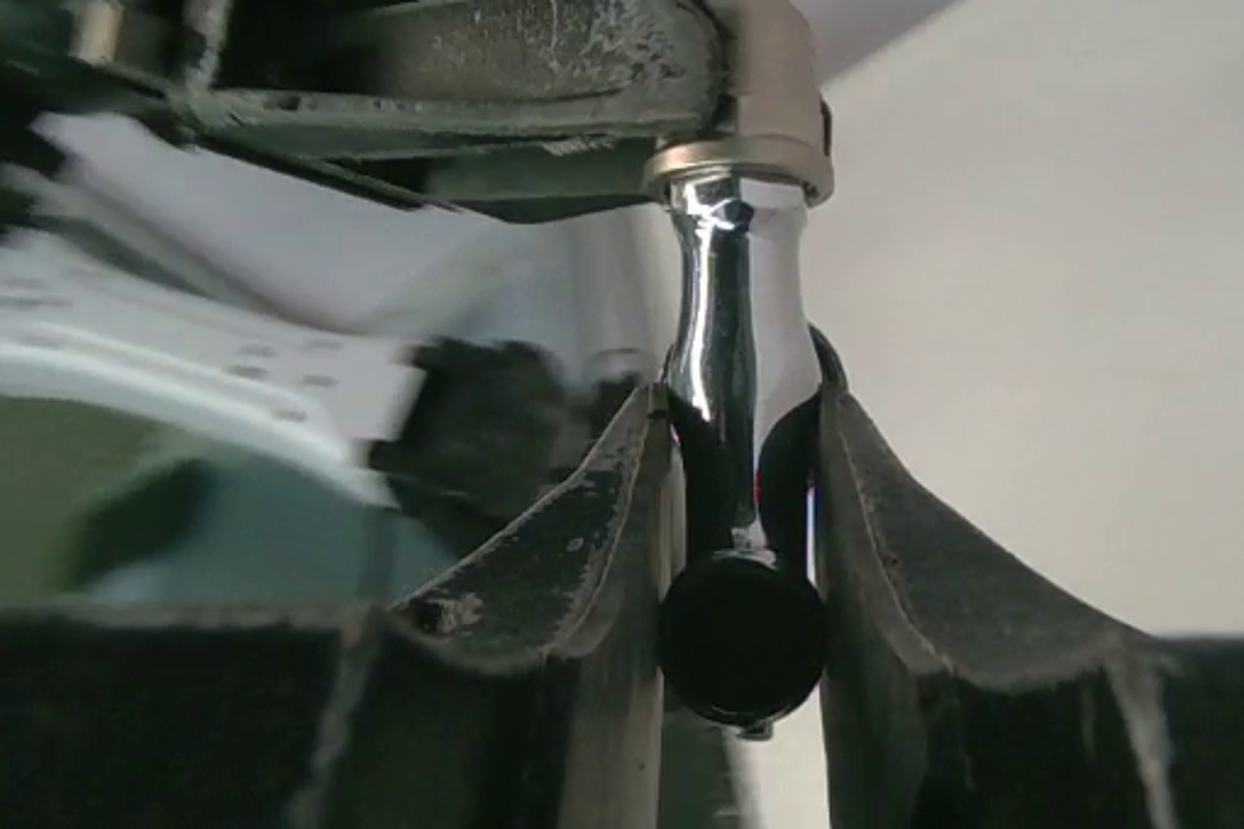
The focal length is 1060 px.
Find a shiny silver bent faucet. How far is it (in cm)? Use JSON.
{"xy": [740, 181], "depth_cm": 13.2}
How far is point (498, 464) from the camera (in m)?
0.431
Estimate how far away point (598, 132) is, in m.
0.137
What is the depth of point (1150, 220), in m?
0.482
